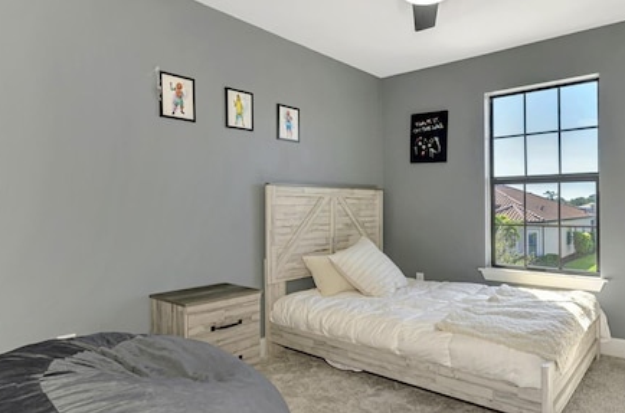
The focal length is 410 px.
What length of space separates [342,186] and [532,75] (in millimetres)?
2077

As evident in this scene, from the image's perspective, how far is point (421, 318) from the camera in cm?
257

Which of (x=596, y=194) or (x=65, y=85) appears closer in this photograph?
(x=65, y=85)

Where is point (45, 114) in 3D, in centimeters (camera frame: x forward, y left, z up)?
(249, 144, 51)

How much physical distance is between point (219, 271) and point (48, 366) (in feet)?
5.64

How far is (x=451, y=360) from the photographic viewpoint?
7.36 ft

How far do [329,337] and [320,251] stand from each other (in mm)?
1036

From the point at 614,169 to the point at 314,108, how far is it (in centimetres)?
268

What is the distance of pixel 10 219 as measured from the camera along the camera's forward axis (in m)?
2.37

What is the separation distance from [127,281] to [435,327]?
1.96m

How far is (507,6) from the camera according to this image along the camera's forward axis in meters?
2.83

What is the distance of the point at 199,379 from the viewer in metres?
1.64

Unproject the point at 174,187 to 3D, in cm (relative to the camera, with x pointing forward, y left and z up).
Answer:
(300, 93, 13)

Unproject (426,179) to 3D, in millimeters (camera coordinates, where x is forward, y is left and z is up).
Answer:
(4246, -1252, 294)

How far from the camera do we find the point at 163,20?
2.96m

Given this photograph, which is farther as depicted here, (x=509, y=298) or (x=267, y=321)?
(x=267, y=321)

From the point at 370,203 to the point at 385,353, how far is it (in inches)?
80.2

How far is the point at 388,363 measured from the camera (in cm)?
259

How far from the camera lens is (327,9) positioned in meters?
3.09

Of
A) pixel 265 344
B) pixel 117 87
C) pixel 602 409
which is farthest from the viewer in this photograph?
pixel 265 344

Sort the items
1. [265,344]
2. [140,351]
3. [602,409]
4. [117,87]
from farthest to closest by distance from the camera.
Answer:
[265,344], [117,87], [602,409], [140,351]

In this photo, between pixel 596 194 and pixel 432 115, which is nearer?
pixel 596 194

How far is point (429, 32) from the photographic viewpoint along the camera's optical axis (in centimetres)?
335
